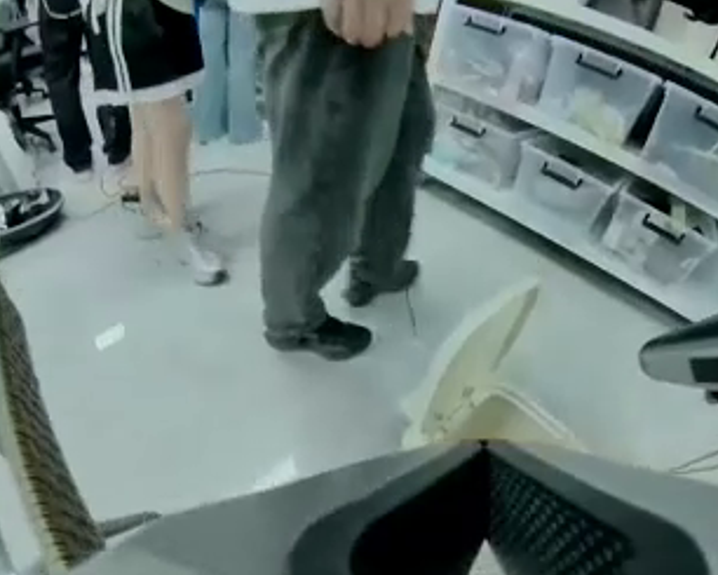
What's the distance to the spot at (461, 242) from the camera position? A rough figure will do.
138 cm
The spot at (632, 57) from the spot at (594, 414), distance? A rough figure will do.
127 cm
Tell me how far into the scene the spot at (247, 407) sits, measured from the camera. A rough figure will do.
88 cm
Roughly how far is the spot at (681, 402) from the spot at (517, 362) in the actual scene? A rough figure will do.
63 cm
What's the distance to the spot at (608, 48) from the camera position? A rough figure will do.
90 cm
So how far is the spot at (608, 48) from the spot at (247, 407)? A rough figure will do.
165 cm
